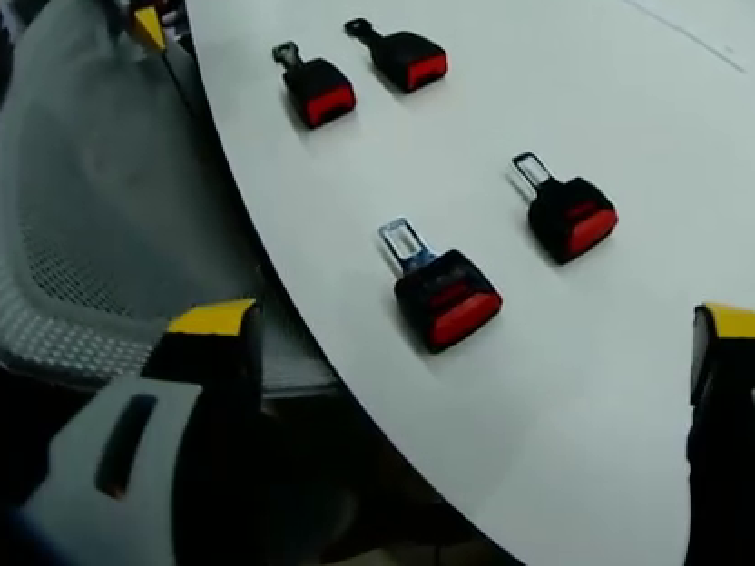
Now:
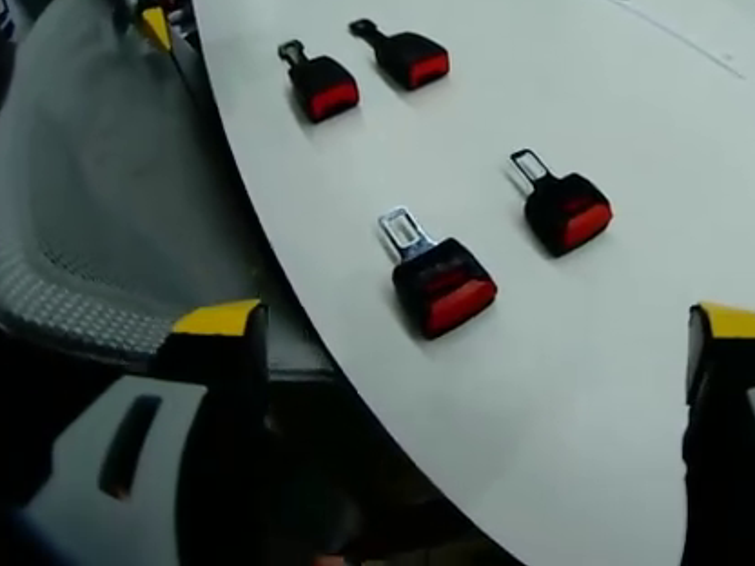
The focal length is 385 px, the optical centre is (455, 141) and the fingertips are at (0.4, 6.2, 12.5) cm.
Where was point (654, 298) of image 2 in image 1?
[660, 304]
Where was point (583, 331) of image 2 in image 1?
[588, 338]
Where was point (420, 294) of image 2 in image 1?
[423, 308]
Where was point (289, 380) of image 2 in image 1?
[292, 396]
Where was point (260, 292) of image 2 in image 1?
[257, 298]
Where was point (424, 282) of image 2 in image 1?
[428, 296]
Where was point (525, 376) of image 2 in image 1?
[530, 385]
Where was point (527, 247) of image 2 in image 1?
[531, 254]
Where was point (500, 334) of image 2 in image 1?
[504, 344]
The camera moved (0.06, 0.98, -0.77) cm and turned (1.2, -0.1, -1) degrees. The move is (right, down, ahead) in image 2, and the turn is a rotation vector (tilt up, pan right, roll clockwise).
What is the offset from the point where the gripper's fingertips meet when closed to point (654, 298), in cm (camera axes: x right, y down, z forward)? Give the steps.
In image 1: (660, 304)
Lens distortion: too large to triangulate
Depth ≈ 22.6 cm
Right of the camera ≈ 13.8 cm
Down from the camera ≈ 10.9 cm
From the fingertips = (right, down, depth) - fingertips = (13.8, 10.9, 22.6) - (0.4, 6.2, 12.5) = (13.4, 4.7, 10.1) cm
Between the fingers? no
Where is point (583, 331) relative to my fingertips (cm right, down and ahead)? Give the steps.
In image 1: (588, 338)
Lens distortion: too large to triangulate
Depth ≈ 21.2 cm
Right of the camera ≈ 8.1 cm
Down from the camera ≈ 12.0 cm
From the fingertips = (right, down, depth) - fingertips = (8.1, 12.0, 21.2) - (0.4, 6.2, 12.5) = (7.7, 5.8, 8.7) cm
Between the fingers? no
